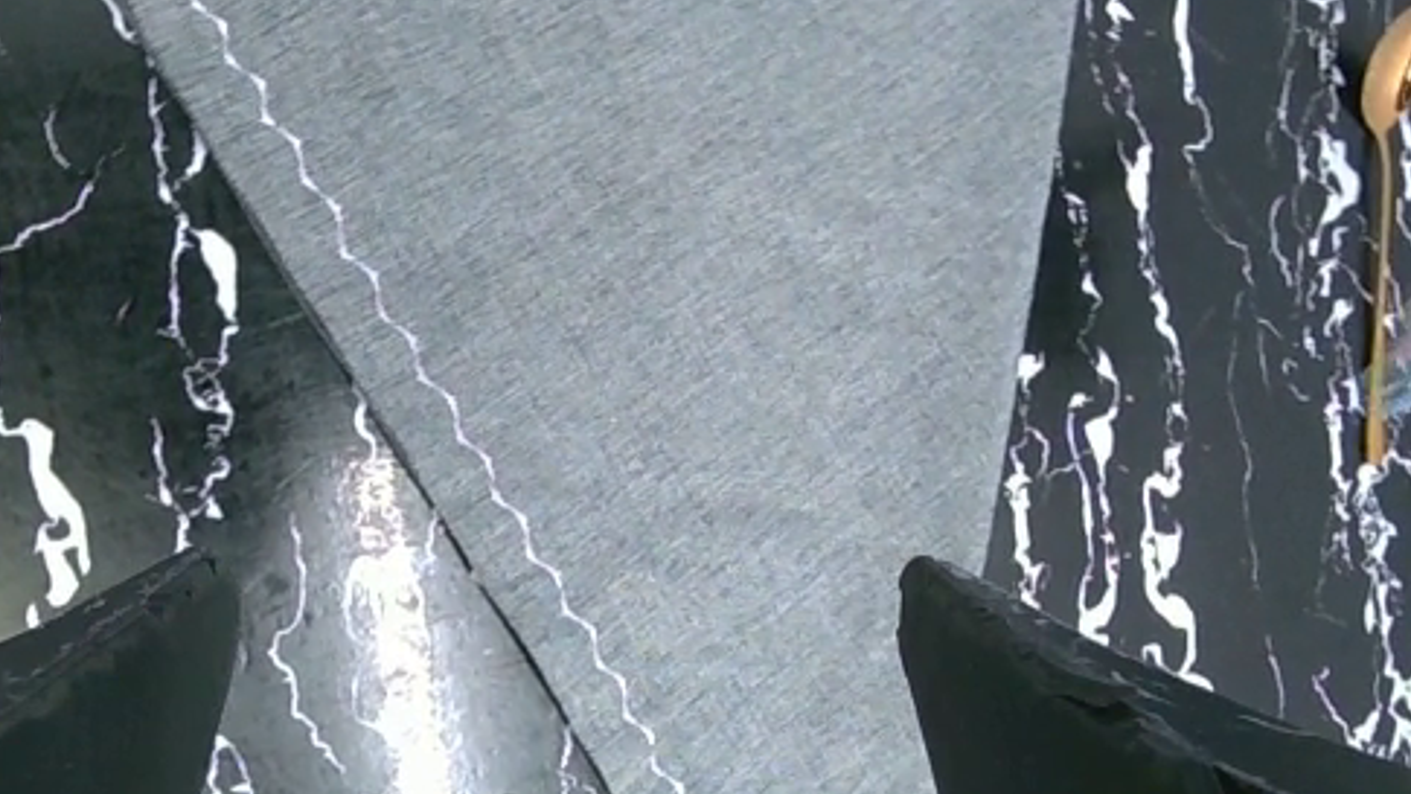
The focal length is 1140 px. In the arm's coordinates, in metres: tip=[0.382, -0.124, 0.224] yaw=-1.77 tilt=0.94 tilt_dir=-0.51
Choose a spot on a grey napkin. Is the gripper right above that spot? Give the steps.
Grey napkin: at (621, 68)
Going straight down, the gripper lands at: (309, 500)
Gap right in the image ~ 0.097 m
Gap up in the image ~ 0.144 m
Image right, in the arm's axes = (cos(yaw), sin(yaw)) = (cos(-1.77), sin(-1.77)) = (-0.198, -0.980)
Image up, in the arm's axes = (-sin(yaw), cos(yaw)) = (0.980, -0.198)
Move = gap right * image right + gap up * image up = 0.097 * (-0.198, -0.980) + 0.144 * (0.980, -0.198) = (0.122, -0.124) m
Goal = tip + move = (0.382, -0.124) + (0.122, -0.124) = (0.504, -0.248) m
Length of the move = sqrt(0.122**2 + (-0.124)**2) = 0.174 m
Lined up (within 0.02 m)? 0.174 >= 0.02, so no
